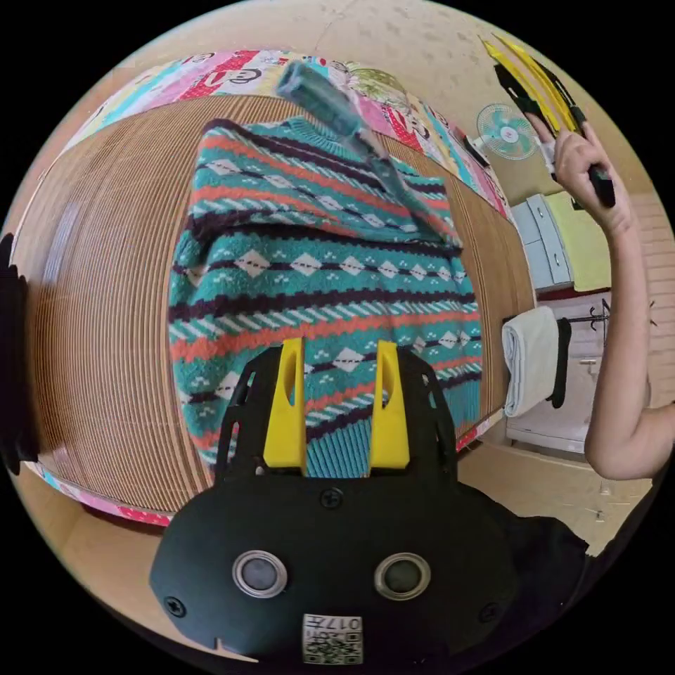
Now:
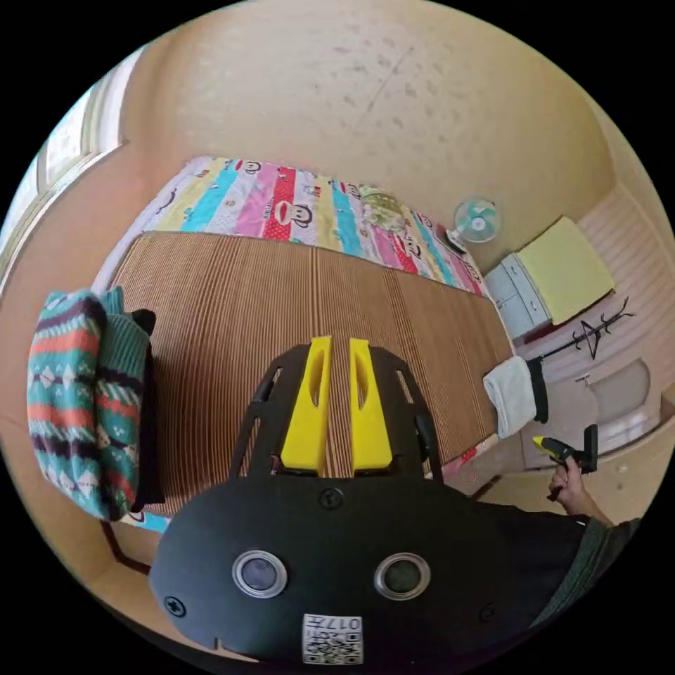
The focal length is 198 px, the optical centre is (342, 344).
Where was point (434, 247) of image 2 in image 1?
[450, 143]
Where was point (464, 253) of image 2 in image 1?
[487, 166]
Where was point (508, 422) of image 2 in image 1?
[523, 395]
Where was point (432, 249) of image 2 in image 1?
[446, 142]
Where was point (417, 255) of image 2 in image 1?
[423, 136]
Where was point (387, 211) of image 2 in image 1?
[382, 85]
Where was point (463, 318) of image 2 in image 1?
[483, 231]
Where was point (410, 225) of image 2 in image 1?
[418, 111]
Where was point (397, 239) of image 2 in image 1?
[395, 113]
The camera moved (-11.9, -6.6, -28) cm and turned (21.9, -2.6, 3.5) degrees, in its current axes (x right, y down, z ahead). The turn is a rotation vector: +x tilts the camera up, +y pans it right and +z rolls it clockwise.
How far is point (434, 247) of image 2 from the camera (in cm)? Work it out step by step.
Same point in image 1: (450, 143)
Lens distortion: too large to triangulate
Estimated depth: about 105.9 cm
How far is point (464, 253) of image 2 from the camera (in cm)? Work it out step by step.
Same point in image 1: (487, 166)
Lens distortion: too large to triangulate
Estimated depth: about 121.6 cm
